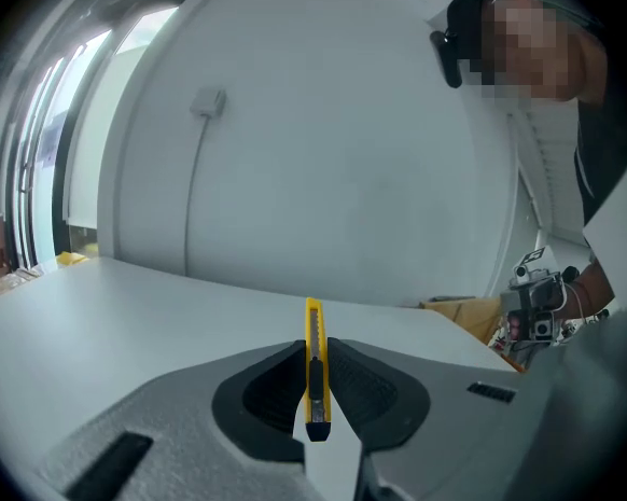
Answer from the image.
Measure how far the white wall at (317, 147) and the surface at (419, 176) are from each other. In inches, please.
approximately 16.2 inches
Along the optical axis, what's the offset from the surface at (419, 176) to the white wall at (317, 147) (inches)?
approximately -4.1 inches
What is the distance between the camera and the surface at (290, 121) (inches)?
approximately 15.8 inches
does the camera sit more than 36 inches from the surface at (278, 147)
no
